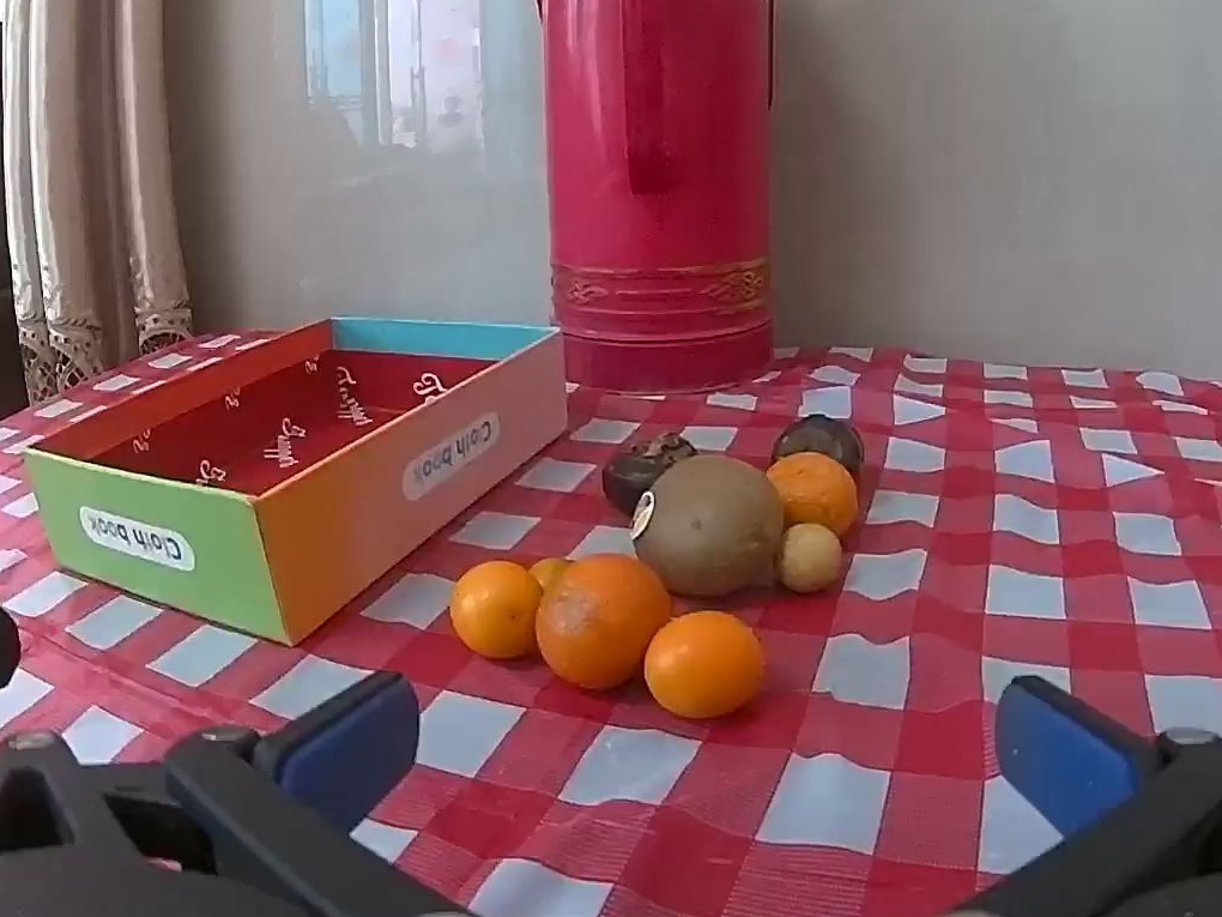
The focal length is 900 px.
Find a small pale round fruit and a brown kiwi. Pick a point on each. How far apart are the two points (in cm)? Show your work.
Small pale round fruit: at (808, 557), depth ≈ 30.9 cm
Brown kiwi: at (717, 538), depth ≈ 29.9 cm
Offset across the image ≈ 3.3 cm
Depth offset = 30.9 - 29.9 = 1.0 cm
Distance = √(offset across the image² + depth offset²) = √(3.3² + 1.0²) = 3.4 cm
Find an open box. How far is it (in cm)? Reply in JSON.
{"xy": [301, 483], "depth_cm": 27.8}
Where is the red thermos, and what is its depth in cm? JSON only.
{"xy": [661, 136], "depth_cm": 47.3}
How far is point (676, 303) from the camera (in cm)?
52.4
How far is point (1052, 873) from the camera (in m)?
0.063
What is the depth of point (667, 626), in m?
0.256
